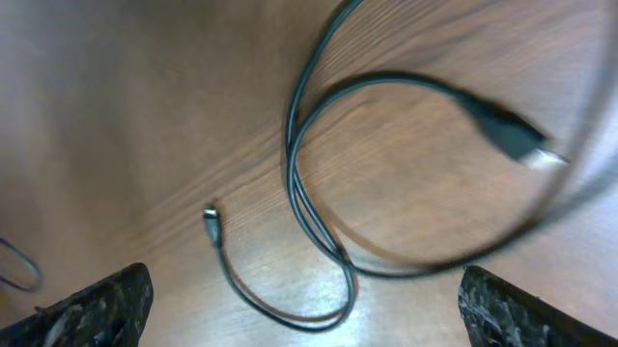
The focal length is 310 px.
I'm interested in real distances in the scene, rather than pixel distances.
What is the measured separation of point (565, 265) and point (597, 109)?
9.6 centimetres

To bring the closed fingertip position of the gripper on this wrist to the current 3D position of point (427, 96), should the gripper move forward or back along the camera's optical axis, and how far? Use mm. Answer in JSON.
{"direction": "forward", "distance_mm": 86}

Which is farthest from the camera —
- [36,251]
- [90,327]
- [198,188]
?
[36,251]

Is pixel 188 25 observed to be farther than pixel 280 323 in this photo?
No

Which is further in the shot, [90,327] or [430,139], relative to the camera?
[430,139]

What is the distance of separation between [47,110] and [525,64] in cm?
42.8

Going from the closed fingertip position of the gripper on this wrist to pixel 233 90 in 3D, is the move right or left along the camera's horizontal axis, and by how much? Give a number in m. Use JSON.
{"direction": "left", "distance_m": 0.054}

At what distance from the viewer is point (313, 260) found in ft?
0.887

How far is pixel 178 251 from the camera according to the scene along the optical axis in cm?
34.6

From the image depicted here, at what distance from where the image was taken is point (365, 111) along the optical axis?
19.8 centimetres

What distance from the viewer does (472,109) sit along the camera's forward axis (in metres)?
0.174

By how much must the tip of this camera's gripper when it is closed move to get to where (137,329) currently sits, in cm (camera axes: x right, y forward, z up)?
(-4.7, -0.7, -1.0)

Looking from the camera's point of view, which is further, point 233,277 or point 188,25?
point 233,277

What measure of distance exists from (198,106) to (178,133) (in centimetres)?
3.8

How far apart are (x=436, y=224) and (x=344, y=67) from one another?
120 millimetres

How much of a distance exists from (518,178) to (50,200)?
0.525 metres

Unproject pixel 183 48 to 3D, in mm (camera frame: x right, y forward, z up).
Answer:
(-91, 232, 92)

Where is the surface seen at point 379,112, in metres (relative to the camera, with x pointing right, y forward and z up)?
(0.045, 0.195, 0.037)

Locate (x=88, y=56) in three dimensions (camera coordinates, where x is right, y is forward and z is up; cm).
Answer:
(-19.4, 27.6, 10.3)

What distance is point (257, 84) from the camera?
220mm

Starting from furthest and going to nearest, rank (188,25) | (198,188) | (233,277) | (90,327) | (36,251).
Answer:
(36,251) → (233,277) → (198,188) → (188,25) → (90,327)

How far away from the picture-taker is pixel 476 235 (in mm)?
204

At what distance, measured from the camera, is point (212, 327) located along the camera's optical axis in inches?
15.22

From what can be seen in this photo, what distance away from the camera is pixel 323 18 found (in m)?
0.185

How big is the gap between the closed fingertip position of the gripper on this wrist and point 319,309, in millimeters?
221

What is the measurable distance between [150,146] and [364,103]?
20.7 cm

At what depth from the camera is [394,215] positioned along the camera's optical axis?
221 mm
